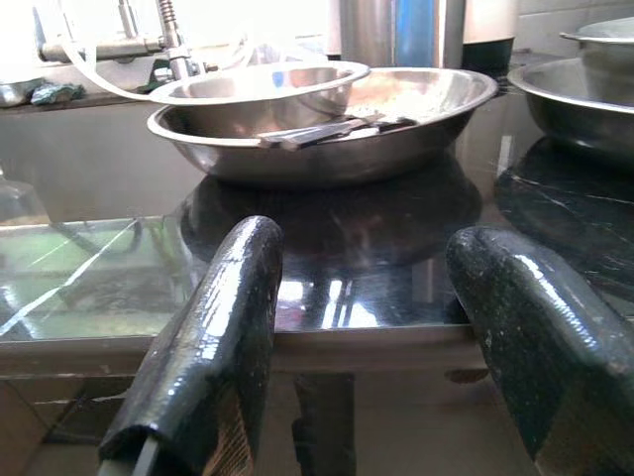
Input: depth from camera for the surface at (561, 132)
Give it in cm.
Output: About 18.8 cm from the camera.
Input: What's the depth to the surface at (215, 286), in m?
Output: Depth: 0.068 m.
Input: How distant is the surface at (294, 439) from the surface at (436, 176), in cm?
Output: The distance is about 14.2 cm.
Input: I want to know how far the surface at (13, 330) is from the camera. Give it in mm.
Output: It's about 120 mm away.
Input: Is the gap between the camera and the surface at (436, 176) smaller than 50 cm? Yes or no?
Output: yes
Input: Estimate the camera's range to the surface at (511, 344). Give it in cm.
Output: About 6.9 cm from the camera.
